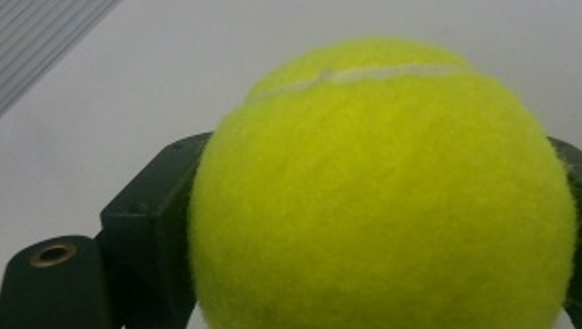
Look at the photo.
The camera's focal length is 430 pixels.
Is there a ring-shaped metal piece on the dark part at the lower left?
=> Yes, a brass-coloured one
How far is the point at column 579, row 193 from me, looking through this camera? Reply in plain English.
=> 75 mm.
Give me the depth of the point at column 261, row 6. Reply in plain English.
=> 226 mm from the camera.
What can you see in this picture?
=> A yellow-green tennis ball between dark gripper jaws, a pale plain surface, and a grey ribbed area in the top left corner.
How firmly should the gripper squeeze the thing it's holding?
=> Firmly enough to stop it rolling
